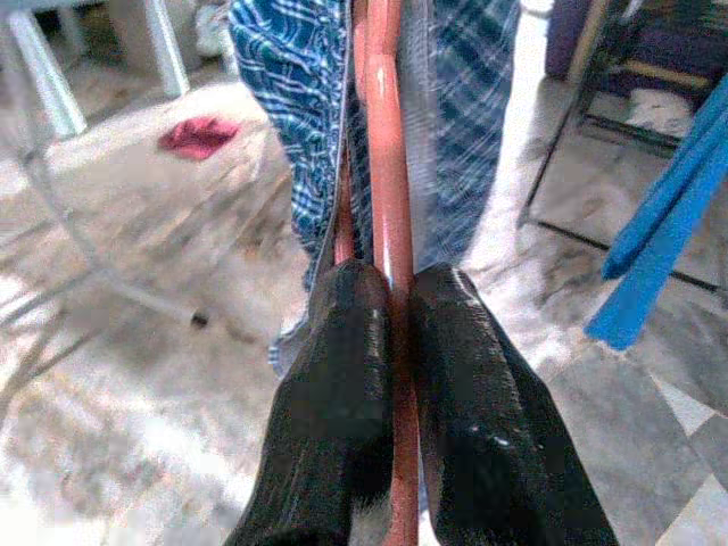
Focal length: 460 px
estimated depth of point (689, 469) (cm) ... 86.3
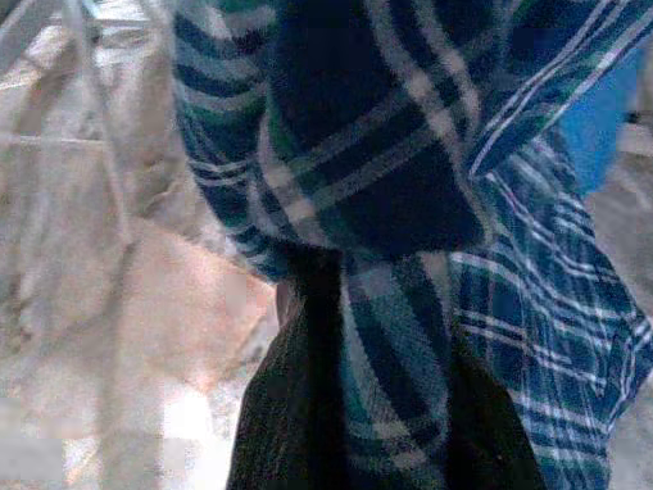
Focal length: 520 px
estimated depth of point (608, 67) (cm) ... 9.3
